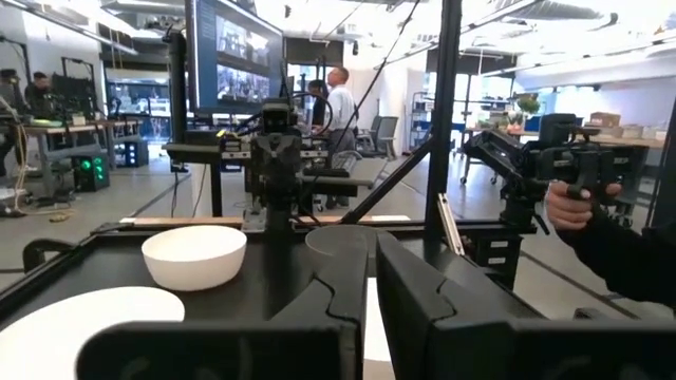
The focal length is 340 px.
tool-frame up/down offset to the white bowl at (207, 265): 212 mm down.
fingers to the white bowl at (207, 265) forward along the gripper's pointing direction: 332 mm.
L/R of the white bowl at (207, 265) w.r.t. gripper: Left.
